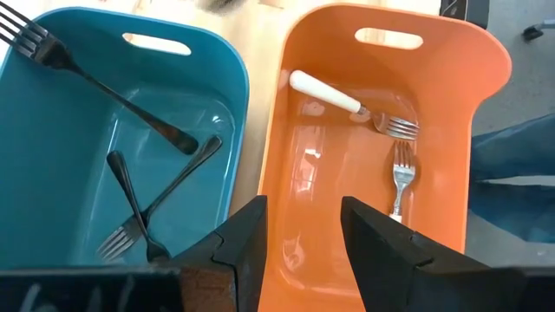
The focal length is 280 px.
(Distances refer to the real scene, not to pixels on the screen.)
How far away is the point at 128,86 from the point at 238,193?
174 millimetres

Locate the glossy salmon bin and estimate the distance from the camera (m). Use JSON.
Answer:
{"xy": [451, 103], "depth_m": 0.280}

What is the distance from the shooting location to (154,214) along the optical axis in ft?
1.03

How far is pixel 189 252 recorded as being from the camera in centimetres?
6.3

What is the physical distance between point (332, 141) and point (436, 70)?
0.13 metres

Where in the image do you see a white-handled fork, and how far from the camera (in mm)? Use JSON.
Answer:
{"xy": [334, 95], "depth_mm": 280}

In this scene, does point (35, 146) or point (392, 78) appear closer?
point (35, 146)

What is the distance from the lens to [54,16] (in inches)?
8.64

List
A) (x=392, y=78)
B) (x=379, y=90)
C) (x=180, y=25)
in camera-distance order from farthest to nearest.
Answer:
1. (x=379, y=90)
2. (x=392, y=78)
3. (x=180, y=25)

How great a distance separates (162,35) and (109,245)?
0.23 metres

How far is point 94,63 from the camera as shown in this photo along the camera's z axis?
268 millimetres

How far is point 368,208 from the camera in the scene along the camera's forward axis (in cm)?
9.3

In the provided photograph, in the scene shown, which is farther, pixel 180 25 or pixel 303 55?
pixel 303 55

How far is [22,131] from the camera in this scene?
23.0 cm

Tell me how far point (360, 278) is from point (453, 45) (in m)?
0.24

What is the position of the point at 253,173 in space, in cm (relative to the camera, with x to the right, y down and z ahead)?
(-3.1, 1.8, 32.8)

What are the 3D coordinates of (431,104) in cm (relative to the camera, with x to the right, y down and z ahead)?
(16.7, -6.0, 30.8)

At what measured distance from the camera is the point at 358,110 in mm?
302

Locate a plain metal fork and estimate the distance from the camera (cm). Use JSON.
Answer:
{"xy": [399, 177], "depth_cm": 32.0}

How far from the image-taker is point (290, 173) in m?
0.33
